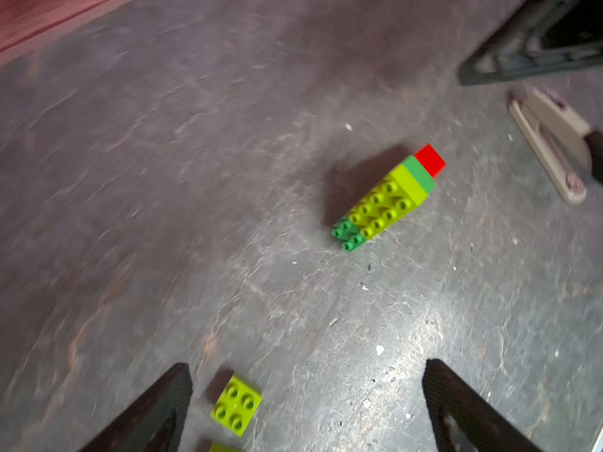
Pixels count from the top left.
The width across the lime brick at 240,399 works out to 3.2 cm.
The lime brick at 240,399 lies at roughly 22.0 cm from the camera.
